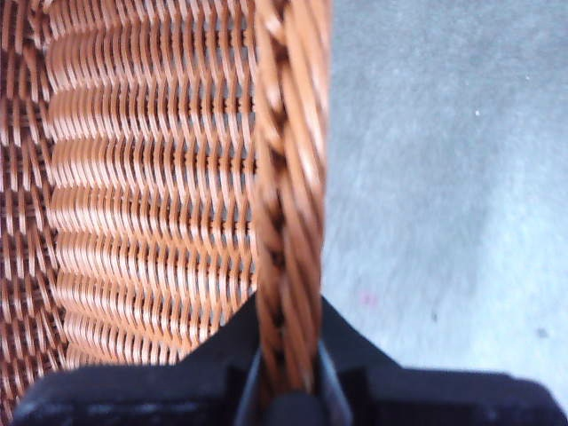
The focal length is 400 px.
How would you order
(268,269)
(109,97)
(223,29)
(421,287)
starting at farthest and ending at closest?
(421,287)
(109,97)
(223,29)
(268,269)

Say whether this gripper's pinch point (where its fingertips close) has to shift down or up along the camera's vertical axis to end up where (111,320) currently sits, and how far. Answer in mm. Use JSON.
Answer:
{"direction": "down", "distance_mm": 33}

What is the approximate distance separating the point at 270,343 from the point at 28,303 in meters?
0.202

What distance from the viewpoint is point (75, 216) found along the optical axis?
218 millimetres

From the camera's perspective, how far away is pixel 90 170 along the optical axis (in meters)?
0.211

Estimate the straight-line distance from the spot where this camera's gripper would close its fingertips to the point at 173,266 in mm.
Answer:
87

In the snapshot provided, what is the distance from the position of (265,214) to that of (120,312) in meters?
0.164

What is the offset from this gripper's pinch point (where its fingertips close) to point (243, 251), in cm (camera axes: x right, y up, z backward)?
(-2.2, 0.7, -5.1)

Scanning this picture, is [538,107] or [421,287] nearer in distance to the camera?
[538,107]

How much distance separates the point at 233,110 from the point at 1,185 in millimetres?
136

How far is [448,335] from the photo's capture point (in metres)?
0.226

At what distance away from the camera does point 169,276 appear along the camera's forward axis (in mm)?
200

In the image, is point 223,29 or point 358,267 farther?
point 358,267

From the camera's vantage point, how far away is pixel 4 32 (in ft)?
0.676

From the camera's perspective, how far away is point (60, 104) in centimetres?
21.7

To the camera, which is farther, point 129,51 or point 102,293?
point 102,293

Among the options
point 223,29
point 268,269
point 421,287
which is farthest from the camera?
point 421,287

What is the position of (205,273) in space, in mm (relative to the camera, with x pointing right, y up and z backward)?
(-41, -30, -192)

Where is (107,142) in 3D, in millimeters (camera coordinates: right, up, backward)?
(-94, 36, -206)

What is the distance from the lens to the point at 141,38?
19.3 centimetres

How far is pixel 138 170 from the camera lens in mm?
199

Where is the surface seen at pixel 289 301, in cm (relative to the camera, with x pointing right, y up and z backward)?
(0.0, -1.9, -8.3)

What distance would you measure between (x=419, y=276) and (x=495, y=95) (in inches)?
3.99

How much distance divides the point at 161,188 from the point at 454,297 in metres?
0.167

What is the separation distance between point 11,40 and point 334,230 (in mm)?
200

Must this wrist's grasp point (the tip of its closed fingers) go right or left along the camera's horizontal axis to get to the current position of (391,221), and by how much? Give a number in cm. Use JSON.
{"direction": "right", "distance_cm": 5.6}

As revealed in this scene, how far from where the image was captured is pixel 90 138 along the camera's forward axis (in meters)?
0.210
